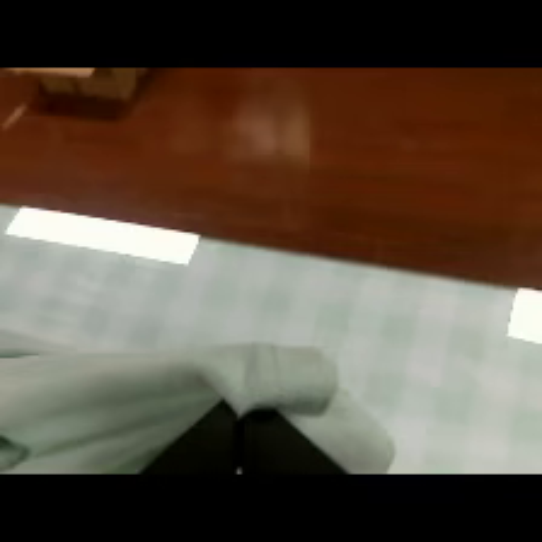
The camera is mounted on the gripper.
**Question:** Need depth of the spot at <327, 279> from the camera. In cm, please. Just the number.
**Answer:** 70.2

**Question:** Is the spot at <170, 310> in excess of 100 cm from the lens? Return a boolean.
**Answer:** false

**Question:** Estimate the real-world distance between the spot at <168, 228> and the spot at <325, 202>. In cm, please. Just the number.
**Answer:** 22.4

